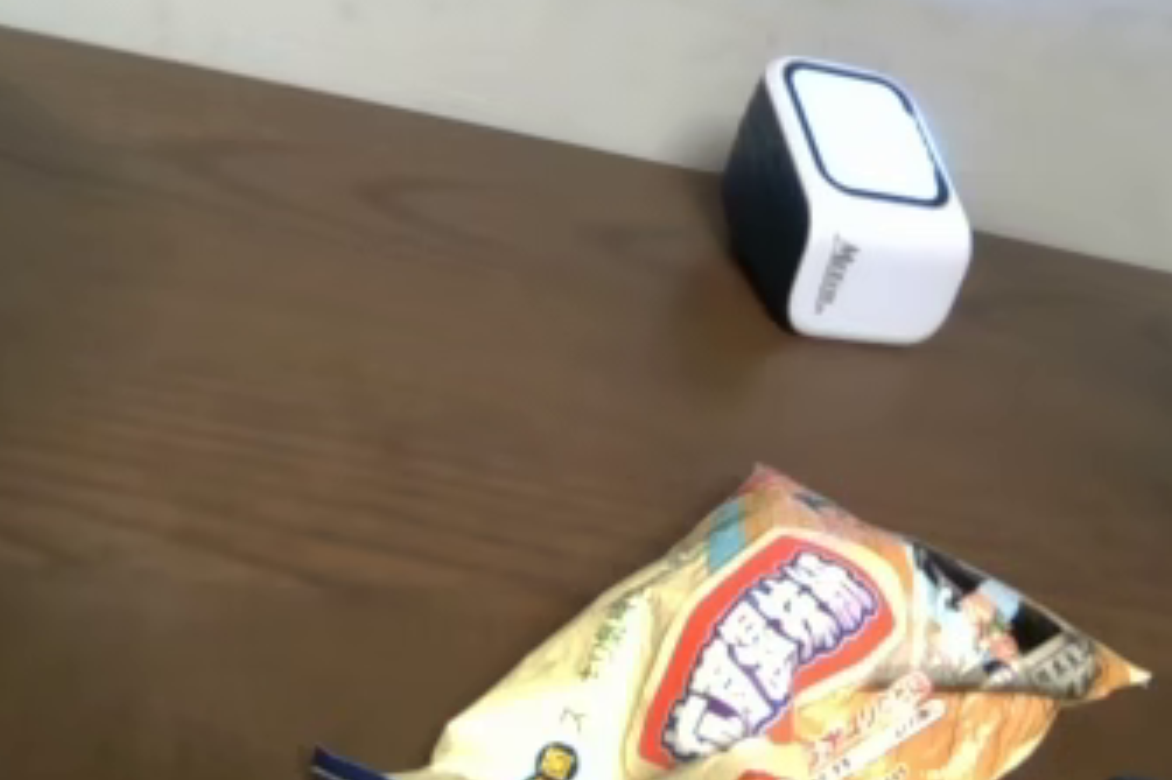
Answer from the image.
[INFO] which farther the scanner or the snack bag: The scanner.
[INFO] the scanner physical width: 11.3 centimetres.
